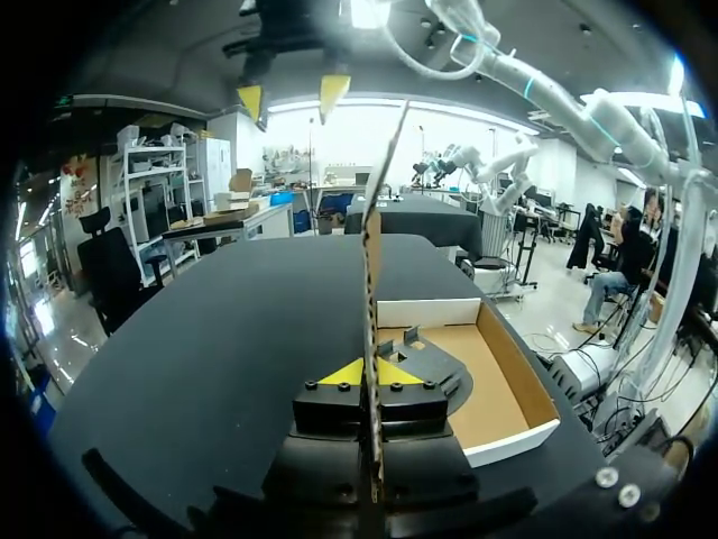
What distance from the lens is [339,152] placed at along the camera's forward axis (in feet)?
13.453

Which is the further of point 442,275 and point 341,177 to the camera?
point 341,177

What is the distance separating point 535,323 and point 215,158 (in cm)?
460.8

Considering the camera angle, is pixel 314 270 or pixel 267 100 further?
pixel 314 270

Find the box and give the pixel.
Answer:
(511, 387)

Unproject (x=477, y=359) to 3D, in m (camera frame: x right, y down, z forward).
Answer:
(0.126, 0.096, 0.244)

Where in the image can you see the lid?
(373, 247)

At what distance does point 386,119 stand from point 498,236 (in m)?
3.484

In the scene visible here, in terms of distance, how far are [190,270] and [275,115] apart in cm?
472.6

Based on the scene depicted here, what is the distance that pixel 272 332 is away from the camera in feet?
0.988

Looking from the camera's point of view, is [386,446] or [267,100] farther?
[267,100]

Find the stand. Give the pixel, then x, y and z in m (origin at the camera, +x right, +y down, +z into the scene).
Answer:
(432, 359), at (0.066, 0.086, 0.233)

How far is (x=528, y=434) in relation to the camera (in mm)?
114

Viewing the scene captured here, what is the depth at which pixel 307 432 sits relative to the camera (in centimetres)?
6.7

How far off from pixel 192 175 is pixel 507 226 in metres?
4.011

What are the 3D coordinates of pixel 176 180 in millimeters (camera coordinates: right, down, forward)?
(-2700, -1366, 2275)

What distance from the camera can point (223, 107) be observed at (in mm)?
2774

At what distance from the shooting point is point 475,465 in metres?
0.120

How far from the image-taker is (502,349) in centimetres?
23.3

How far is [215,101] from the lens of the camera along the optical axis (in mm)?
2517
